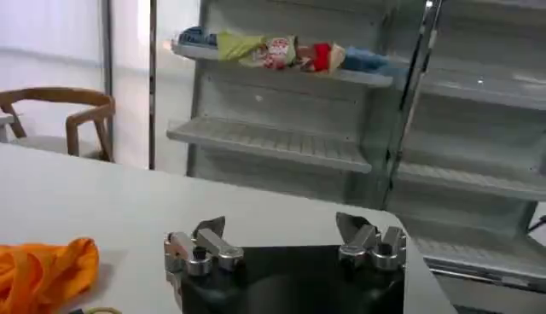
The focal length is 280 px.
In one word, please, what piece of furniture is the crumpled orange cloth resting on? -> Table
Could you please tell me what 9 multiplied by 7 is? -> It is 63.
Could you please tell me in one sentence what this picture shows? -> A robot gripper is held over a pale table with an orange cloth on it, with grey metal shelves and a wooden chair in the background.
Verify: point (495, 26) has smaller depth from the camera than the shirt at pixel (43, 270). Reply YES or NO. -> NO.
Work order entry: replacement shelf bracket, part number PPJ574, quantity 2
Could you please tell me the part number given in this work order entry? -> The part number is PPJ574.
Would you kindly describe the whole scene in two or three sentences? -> A black and silver gripper reaches over a pale tabletop, with a crumpled orange cloth at the left. Behind the table are grey metal shelves, one of which holds a row of colourful fabric items. A wooden chair with a curved back stands at the upper left in front of a bright background.
